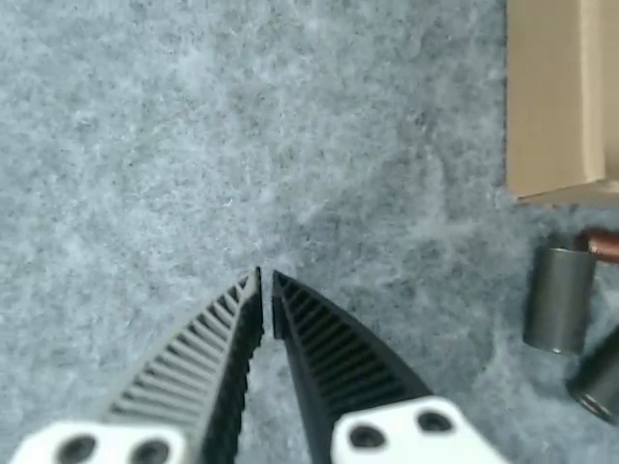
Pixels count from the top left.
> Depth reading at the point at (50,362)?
Roughly 14.0 centimetres
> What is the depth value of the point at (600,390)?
Roughly 13.9 centimetres
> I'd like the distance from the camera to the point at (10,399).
Roughly 13.9 centimetres
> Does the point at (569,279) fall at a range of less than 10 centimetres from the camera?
No
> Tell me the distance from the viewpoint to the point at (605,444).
Roughly 14.5 centimetres
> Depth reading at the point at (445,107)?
Roughly 14.9 centimetres
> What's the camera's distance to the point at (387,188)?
Roughly 14.6 centimetres
